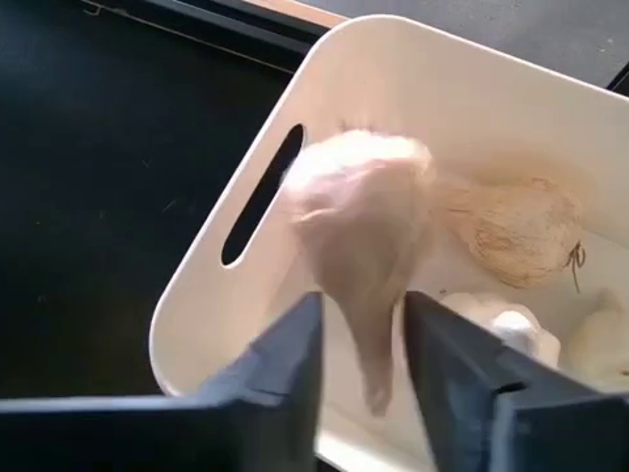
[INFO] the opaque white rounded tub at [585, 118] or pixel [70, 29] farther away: pixel [70, 29]
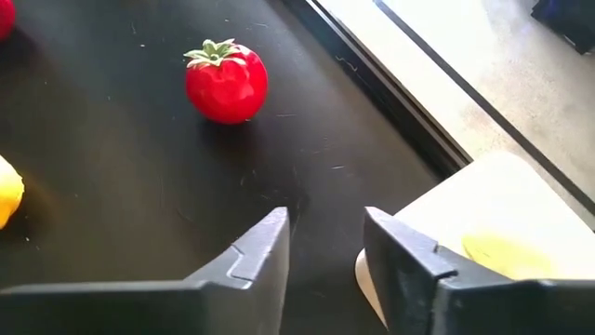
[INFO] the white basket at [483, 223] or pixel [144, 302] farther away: the white basket at [483, 223]
